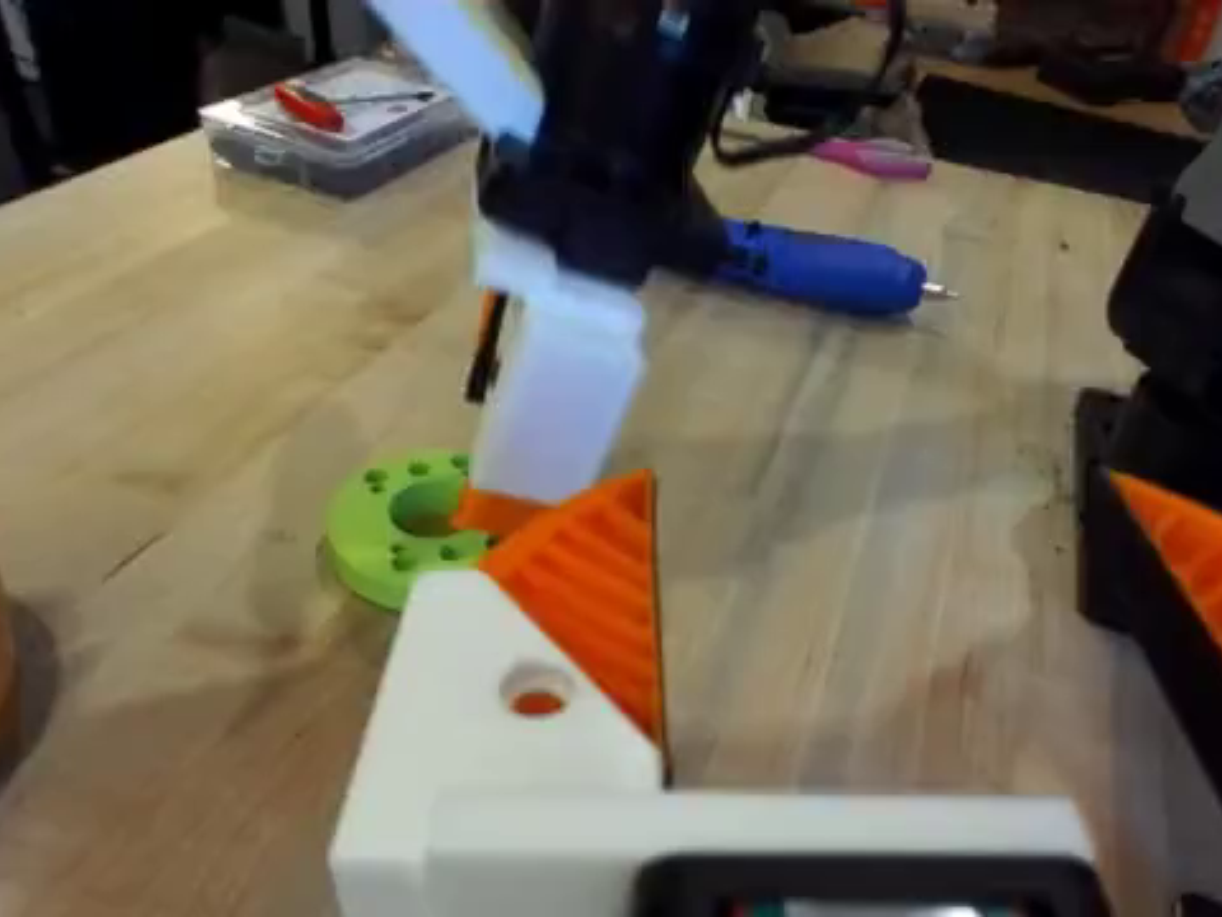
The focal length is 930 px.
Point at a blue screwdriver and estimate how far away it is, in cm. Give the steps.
Position in the image: (846, 276)
Opposite edges: (831, 309), (843, 238)
Size in pixels = sqrt((843 - 831)^2 + (309 - 238)^2) = 72 px
Physical size: about 4.5 cm
Distance from the camera = focal length * physical size / size in pixels = 930 * 4.5 / 72 = 58.1 cm
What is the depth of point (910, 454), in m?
0.499
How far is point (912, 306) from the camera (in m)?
0.604
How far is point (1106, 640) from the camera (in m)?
0.403
